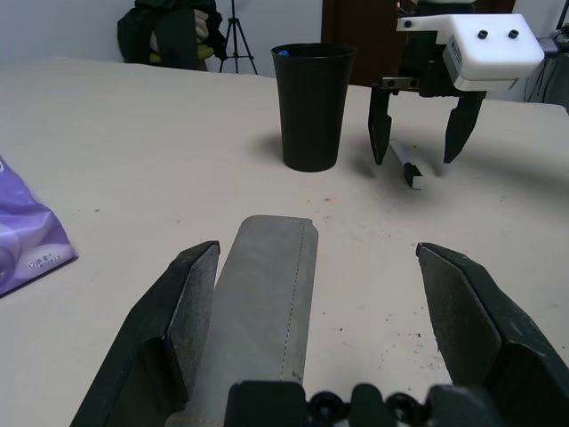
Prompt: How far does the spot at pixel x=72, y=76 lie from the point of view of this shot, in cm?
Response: ~76.7 cm

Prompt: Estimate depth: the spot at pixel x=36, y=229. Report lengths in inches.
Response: ~8.9 in

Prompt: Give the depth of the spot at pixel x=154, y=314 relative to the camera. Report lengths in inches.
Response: ~3.1 in

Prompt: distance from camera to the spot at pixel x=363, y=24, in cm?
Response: ~192.4 cm

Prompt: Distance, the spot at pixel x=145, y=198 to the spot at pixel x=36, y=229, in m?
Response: ~0.113 m

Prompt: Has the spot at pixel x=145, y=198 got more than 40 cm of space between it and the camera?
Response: no

